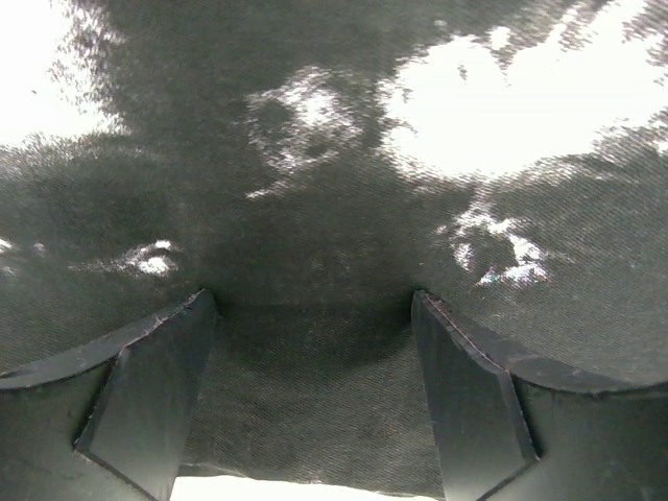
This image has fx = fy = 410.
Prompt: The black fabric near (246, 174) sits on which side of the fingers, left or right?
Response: left

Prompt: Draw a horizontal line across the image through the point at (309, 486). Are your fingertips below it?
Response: no

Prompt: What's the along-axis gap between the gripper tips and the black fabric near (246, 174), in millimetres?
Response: about 19 millimetres

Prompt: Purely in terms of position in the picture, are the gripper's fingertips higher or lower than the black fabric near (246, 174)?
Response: lower

